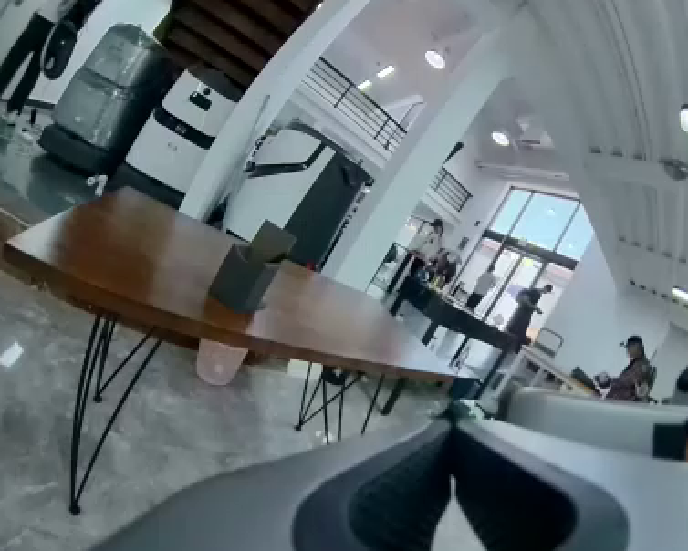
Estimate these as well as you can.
In camera coordinates, point (196, 254) has a depth of 0.7m.
Point (462, 174) appears at a camera distance of 7.0m.
Comparing point (677, 269) and point (517, 254), the smaller distance from the camera belongs to point (677, 269).
Comparing point (351, 177) and point (597, 270), the more distant object is point (597, 270).
The direct distance between point (196, 254) and point (597, 270) works out to 6.3m.
Point (358, 168) has a depth from the camera of 1.8m.
